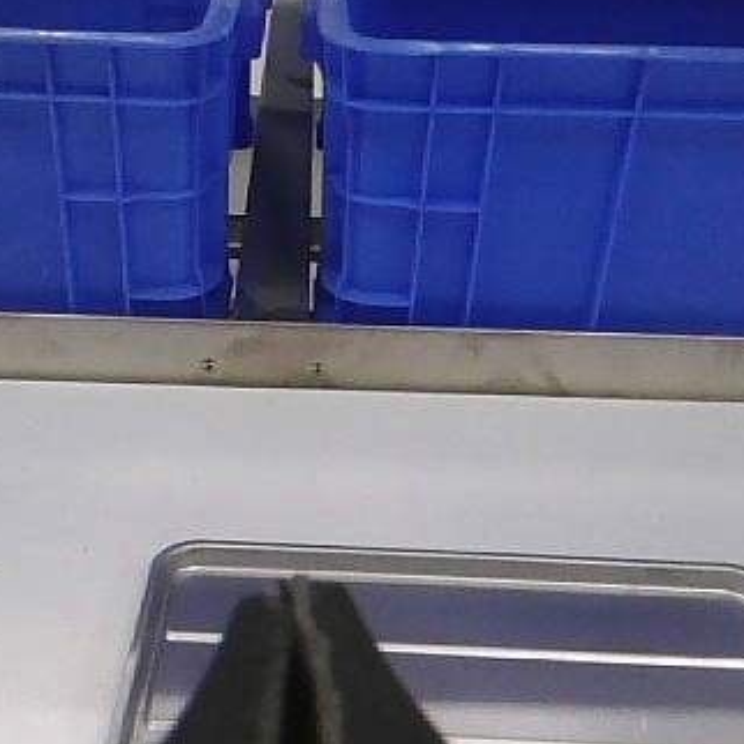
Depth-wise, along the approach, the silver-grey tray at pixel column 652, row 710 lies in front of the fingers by 21.9cm.
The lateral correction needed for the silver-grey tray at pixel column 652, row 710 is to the right.
